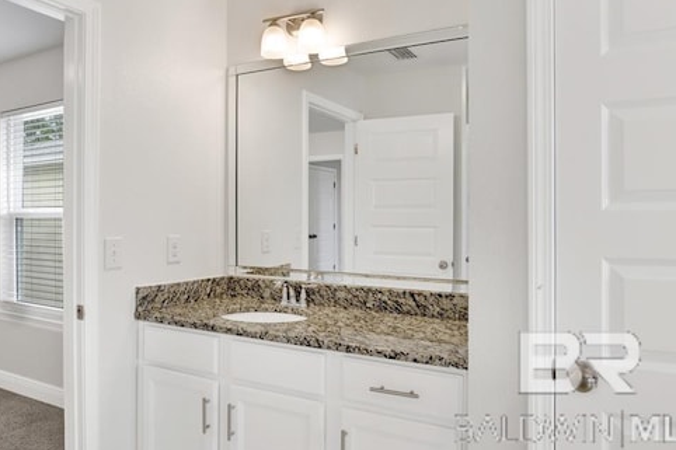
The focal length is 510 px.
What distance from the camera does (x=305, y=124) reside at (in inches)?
95.6

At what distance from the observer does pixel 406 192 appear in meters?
2.16

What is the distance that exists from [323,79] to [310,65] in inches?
3.8

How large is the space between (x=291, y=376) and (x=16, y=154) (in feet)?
9.97

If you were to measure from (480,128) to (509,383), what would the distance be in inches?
26.4

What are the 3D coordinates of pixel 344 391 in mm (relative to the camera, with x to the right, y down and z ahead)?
(22, 548, 1692)

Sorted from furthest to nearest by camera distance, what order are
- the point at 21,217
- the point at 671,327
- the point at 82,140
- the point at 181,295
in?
the point at 21,217 > the point at 181,295 > the point at 82,140 > the point at 671,327

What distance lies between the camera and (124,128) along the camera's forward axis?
2.10 metres

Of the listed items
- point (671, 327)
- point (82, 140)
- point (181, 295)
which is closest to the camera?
point (671, 327)

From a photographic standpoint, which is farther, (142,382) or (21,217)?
(21,217)

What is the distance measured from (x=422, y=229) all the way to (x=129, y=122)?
1286 mm

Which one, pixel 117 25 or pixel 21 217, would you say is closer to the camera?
pixel 117 25

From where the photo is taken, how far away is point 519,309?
4.25 ft

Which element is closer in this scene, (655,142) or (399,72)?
(655,142)

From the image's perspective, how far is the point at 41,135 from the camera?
3550 mm

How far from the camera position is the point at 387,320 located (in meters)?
2.04

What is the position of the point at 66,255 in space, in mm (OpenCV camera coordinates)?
(-1038, 117, 1992)

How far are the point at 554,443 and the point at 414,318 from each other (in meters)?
0.85

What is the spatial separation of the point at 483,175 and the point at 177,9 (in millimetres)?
1724

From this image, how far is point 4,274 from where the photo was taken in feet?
12.4

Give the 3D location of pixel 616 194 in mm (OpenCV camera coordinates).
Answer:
(658, -73, 1191)

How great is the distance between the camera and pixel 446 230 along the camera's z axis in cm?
207

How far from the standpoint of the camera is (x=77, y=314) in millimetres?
1988
